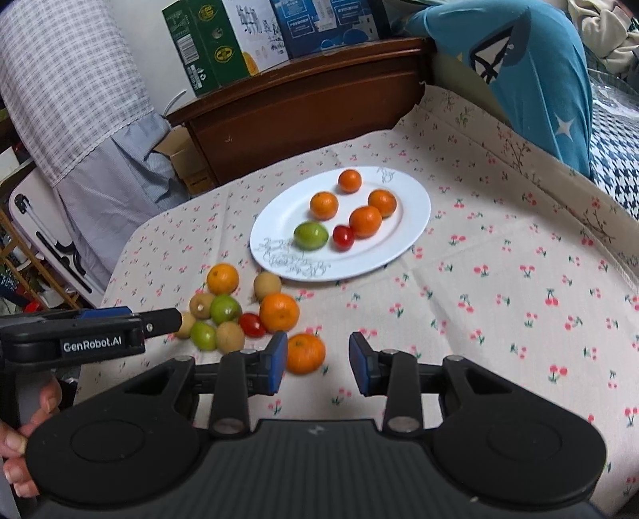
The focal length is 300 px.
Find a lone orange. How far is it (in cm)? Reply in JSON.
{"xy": [306, 353], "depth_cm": 19.9}
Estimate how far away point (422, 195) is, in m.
0.304
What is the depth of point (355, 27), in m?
0.499
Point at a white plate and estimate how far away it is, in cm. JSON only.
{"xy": [415, 224], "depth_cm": 27.7}
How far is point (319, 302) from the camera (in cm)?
26.0
